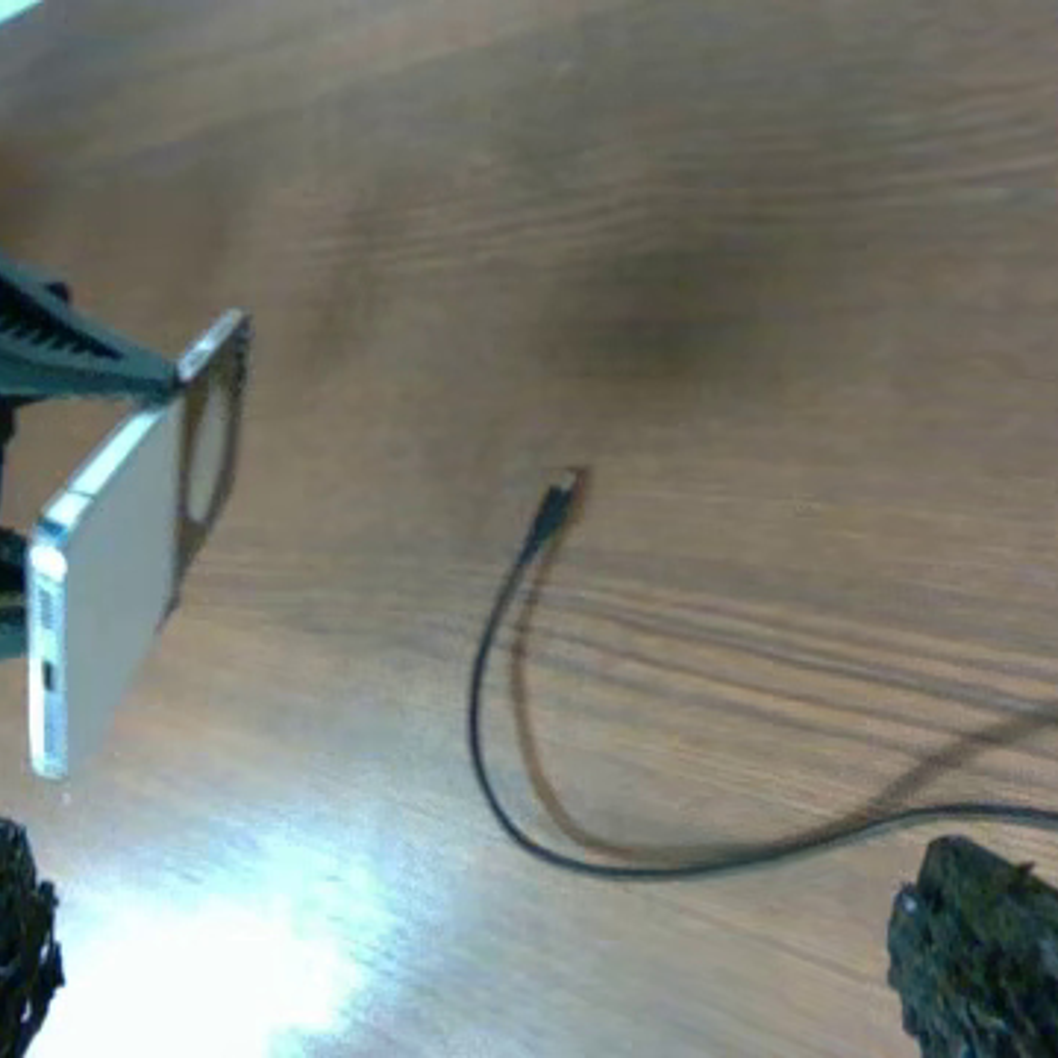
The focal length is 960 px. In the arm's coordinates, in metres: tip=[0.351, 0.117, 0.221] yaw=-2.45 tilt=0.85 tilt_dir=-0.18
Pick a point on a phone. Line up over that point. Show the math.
Phone: at (121, 530)
Going straight down, the gripper lands at: (954, 767)
Error right in the image ≈ -0.143 m
Error up in the image ≈ 0.058 m
Image right, in the arm's axes = (cos(yaw), sin(yaw)) = (cos(-2.45), sin(-2.45)) = (-0.770, -0.638)
Image up, in the arm's axes = (-sin(yaw), cos(yaw)) = (0.638, -0.770)
Move = error right · image right + error up · image up = -0.143 · (-0.770, -0.638) + 0.058 · (0.638, -0.770) = (0.147, 0.047) m
Target = tip + move = (0.351, 0.117) + (0.147, 0.047) = (0.498, 0.164) m
Distance to move = √(0.147² + 0.047²) = 0.154 m
Lined up to begin with (within 0.02 m)? 0.154 ≥ 0.02, so no
